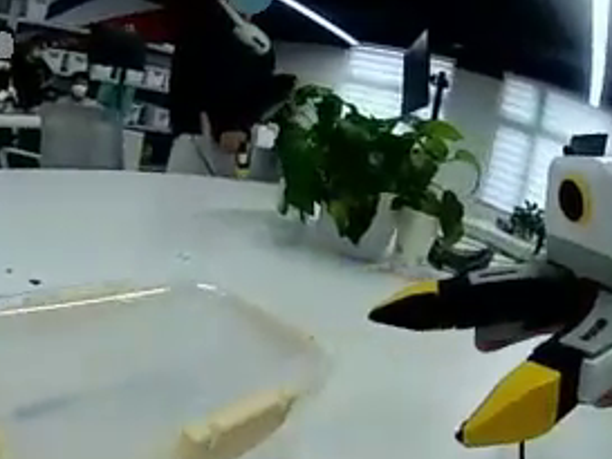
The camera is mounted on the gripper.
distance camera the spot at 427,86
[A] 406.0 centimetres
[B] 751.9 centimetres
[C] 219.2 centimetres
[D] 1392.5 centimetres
[C]

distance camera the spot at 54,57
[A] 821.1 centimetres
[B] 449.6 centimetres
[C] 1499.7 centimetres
[B]

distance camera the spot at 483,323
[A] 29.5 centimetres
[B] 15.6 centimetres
[A]

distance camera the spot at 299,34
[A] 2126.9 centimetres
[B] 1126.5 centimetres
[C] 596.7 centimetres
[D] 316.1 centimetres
[C]

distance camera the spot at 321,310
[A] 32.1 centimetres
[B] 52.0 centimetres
[B]

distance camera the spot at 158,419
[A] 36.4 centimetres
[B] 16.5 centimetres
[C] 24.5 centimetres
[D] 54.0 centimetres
[C]

